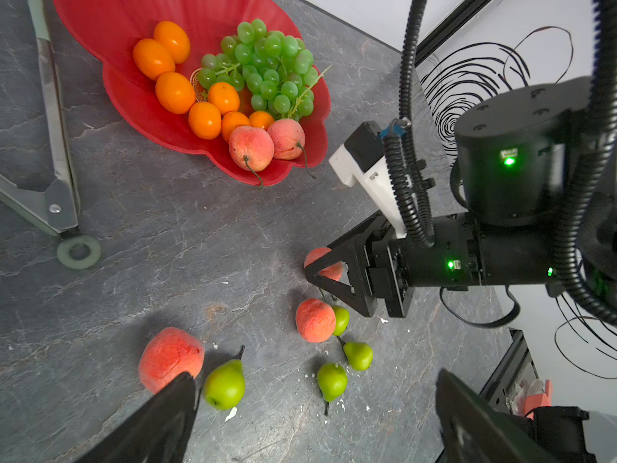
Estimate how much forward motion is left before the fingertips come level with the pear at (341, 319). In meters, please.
0.154 meters
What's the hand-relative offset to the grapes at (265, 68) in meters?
0.055 meters left, 0.115 meters up, 0.290 meters forward
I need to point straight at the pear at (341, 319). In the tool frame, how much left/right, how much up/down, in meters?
0.029 meters right, 0.118 meters down
